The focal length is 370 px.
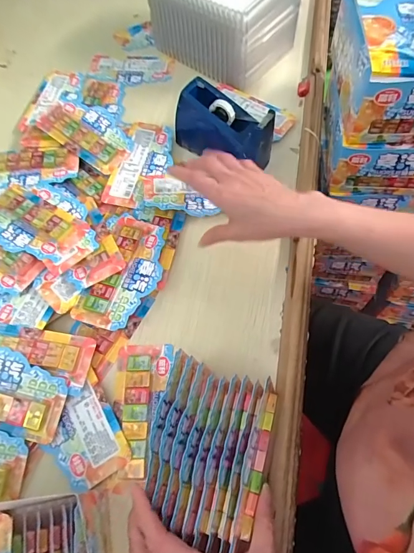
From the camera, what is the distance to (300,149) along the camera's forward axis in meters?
0.554

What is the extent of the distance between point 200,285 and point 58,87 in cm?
43.1

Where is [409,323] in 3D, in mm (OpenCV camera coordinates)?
(435, 101, 802)

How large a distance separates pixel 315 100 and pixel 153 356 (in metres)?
0.456

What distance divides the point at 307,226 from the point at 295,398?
0.570ft

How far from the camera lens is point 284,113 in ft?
1.916

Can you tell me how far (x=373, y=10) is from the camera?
43.5 centimetres

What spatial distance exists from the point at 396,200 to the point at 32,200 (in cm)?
50.9

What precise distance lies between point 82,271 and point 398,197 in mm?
453

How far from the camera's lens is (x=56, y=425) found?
0.379 meters

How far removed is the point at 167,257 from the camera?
1.533 feet

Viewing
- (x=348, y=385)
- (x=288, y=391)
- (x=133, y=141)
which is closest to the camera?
(x=288, y=391)

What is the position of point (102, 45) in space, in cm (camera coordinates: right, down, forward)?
(-19.0, -41.9, 68.2)

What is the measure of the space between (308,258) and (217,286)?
11.2cm

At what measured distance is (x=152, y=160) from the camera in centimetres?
52.8

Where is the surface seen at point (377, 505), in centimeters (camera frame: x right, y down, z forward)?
(10.8, 14.5, 23.6)

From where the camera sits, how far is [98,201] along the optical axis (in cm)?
50.8

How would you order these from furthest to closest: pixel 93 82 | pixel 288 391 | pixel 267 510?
pixel 93 82 → pixel 288 391 → pixel 267 510

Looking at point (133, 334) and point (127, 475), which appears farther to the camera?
point (133, 334)

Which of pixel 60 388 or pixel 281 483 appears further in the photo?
pixel 60 388

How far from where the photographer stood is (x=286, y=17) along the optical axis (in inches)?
22.98

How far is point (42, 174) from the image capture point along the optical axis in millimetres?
521

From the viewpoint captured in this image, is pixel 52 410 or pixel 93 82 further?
pixel 93 82
